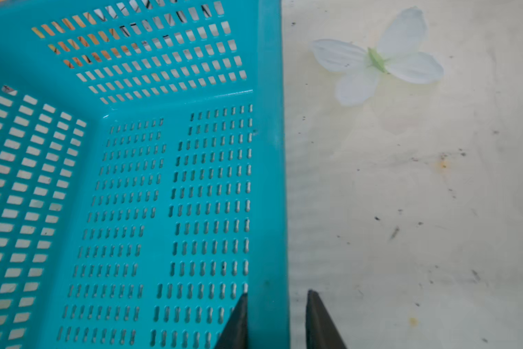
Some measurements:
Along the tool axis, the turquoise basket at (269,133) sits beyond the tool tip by 1.0 inches.
